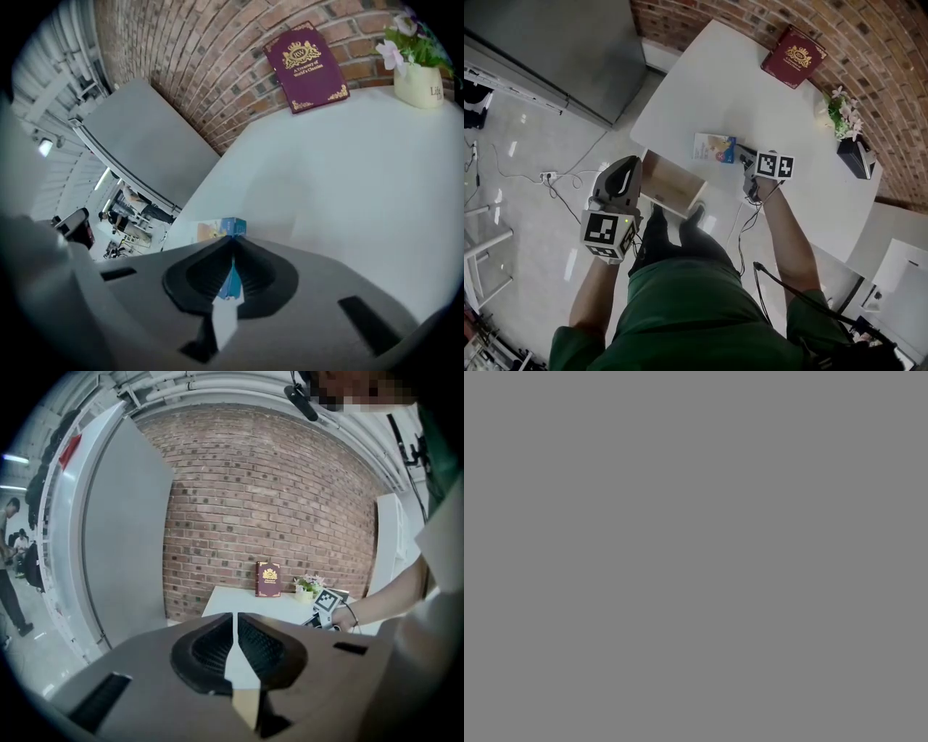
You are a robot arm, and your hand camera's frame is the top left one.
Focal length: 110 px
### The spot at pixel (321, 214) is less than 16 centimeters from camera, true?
yes

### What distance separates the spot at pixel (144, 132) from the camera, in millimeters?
Its depth is about 521 millimeters.

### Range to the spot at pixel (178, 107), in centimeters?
That's 68.8 centimeters.

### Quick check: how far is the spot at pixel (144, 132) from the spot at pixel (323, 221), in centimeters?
approx 83.8 centimeters

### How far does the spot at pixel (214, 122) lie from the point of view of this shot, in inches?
Roughly 25.9 inches from the viewpoint.

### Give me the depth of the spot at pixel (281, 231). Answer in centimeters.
About 13.4 centimeters.

